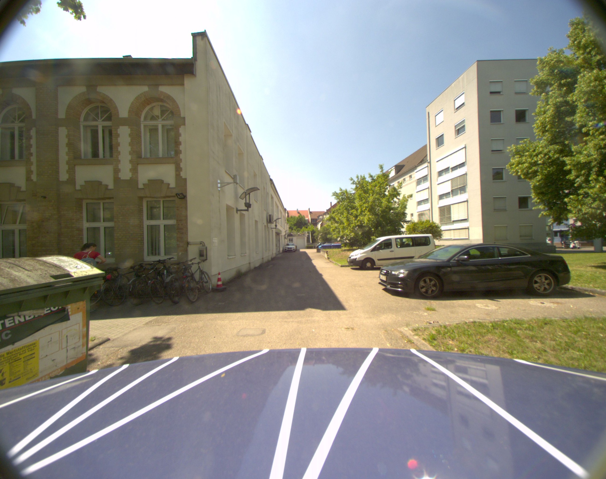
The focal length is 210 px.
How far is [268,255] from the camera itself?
65.8 feet

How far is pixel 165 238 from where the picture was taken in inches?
316

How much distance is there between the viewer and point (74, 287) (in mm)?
2061

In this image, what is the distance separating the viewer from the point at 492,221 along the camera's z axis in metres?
22.3

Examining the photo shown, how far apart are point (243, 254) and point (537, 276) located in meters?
11.3

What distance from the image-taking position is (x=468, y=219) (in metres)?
24.0

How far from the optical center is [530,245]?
880 inches

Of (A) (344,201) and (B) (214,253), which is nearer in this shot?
(B) (214,253)

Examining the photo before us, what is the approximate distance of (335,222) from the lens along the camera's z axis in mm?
23424

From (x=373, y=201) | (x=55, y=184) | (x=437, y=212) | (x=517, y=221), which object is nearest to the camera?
(x=55, y=184)

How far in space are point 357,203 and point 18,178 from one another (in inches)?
870

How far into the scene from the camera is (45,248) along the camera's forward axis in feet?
23.3

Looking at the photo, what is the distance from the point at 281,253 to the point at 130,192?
27.7 meters

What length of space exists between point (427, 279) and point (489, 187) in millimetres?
24535

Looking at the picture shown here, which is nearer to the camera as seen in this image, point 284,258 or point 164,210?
point 164,210

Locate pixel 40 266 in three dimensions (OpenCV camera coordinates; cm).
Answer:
(-882, 82, 712)

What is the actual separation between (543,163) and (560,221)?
3.25 m

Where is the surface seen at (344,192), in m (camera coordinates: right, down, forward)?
(4.22, -5.13, 22.26)

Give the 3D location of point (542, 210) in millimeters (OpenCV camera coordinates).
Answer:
(11983, -1591, 10707)

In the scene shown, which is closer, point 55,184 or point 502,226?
point 55,184

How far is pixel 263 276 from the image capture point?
36.7 ft

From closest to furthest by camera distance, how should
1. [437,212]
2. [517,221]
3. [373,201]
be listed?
[373,201]
[517,221]
[437,212]

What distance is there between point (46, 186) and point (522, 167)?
64.8 feet
